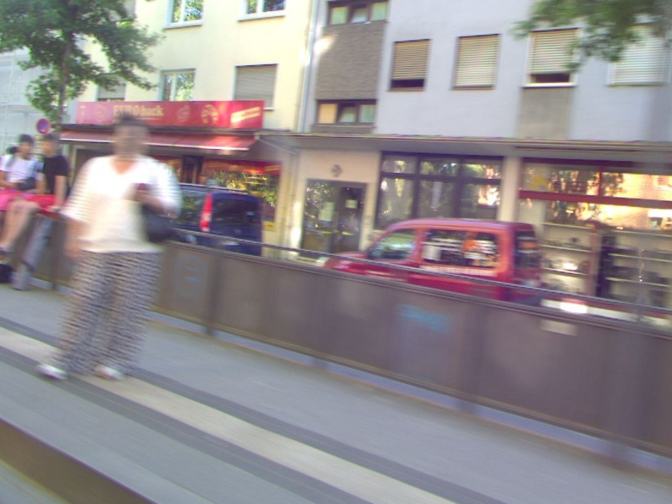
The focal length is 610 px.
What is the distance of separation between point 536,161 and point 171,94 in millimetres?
14015

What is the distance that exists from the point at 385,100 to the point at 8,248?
35.0 feet

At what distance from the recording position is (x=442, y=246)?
9.42m

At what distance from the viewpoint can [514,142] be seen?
479 inches

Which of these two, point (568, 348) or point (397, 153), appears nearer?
point (568, 348)

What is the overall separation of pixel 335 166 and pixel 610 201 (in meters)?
7.80

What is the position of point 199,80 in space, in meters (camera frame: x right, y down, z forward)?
(-4.50, -5.56, 21.37)

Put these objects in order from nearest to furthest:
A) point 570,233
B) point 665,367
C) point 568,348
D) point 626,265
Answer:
point 665,367, point 568,348, point 626,265, point 570,233

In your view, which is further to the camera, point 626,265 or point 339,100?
point 339,100

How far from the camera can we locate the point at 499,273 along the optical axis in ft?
28.8

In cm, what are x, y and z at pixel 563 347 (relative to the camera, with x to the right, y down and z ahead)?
(151, 62, 388)

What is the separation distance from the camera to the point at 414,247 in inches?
451

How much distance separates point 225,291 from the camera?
6.01 metres

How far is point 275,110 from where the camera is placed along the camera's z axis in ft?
62.4

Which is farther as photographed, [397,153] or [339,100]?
[339,100]

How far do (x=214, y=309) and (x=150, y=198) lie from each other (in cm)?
216

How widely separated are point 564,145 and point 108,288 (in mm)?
9720

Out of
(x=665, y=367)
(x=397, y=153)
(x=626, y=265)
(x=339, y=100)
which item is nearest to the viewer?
(x=665, y=367)

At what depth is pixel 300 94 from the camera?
18385mm

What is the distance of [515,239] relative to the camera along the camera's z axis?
8906 millimetres

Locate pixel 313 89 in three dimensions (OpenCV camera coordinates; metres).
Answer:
(-0.61, -4.60, 18.11)

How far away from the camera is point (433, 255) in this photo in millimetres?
9473

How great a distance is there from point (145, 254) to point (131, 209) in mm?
303
